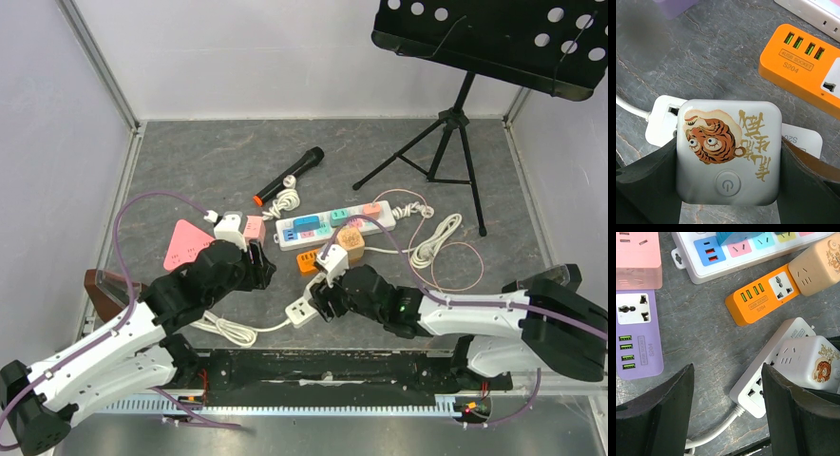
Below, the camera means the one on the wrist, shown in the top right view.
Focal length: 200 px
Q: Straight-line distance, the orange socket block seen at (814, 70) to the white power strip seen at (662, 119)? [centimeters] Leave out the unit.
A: 14.7
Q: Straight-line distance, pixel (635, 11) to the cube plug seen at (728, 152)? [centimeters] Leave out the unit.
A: 23.3
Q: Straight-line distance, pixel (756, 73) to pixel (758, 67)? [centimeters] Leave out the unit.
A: 1.2
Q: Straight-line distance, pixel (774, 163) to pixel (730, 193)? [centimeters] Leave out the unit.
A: 2.8
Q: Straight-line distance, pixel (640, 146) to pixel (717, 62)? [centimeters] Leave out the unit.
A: 12.6
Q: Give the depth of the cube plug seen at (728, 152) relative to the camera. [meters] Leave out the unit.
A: 0.105
